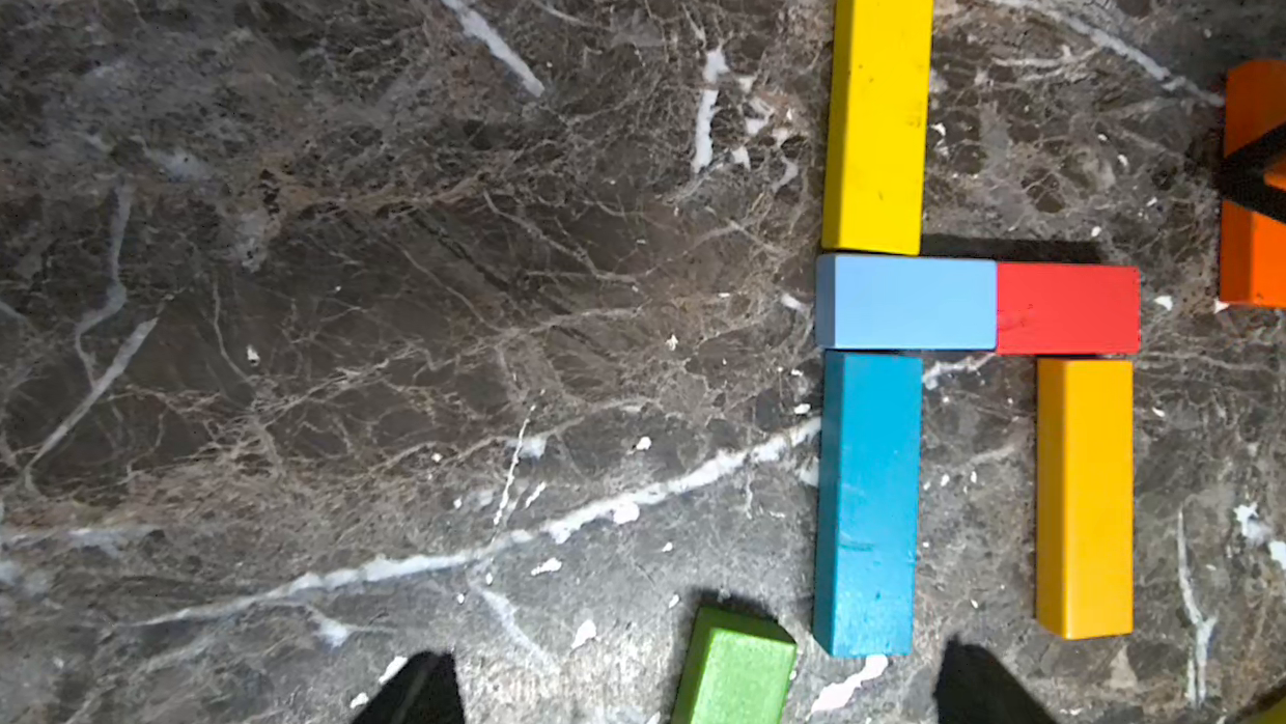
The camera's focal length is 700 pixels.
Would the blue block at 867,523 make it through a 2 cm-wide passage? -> No
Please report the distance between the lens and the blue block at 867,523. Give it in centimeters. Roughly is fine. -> 22 cm or so.
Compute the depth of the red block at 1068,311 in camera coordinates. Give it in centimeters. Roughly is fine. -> It's about 24 cm away.
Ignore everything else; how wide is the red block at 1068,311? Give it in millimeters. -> About 29 mm.
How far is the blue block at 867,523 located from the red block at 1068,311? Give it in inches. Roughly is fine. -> roughly 4 in
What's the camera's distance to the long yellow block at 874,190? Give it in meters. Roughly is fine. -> Roughly 0.23 m from the viewpoint.
